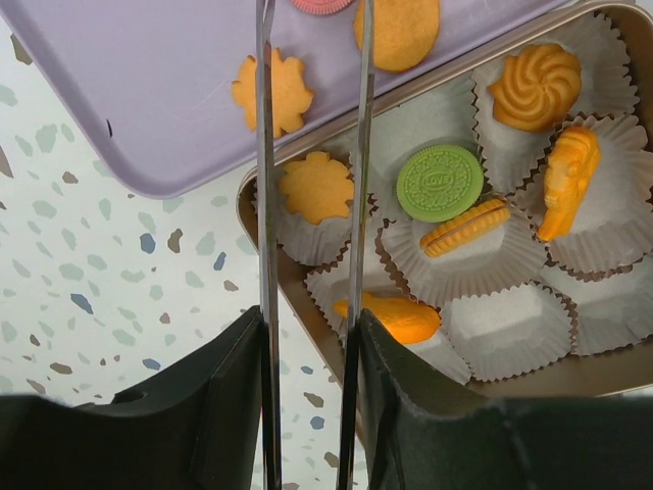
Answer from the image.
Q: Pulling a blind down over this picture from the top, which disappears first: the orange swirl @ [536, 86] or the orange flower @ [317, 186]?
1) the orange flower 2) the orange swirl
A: 2) the orange swirl
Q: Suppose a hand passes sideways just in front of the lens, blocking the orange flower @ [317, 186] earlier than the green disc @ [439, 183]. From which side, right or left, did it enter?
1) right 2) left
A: 2) left
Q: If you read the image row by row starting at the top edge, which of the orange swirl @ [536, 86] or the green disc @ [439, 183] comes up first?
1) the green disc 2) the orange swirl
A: 2) the orange swirl
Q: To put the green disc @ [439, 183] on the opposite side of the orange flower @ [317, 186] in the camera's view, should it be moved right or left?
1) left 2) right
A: 1) left
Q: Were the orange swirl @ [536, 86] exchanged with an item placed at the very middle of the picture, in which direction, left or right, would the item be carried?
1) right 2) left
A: 1) right
